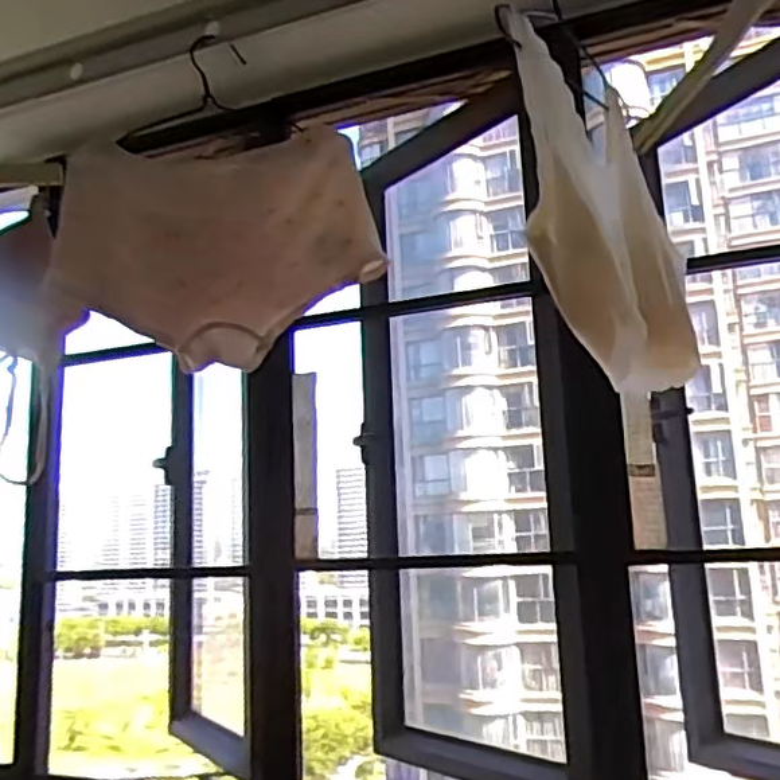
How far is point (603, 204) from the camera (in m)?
0.627
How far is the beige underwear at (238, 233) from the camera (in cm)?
77.2
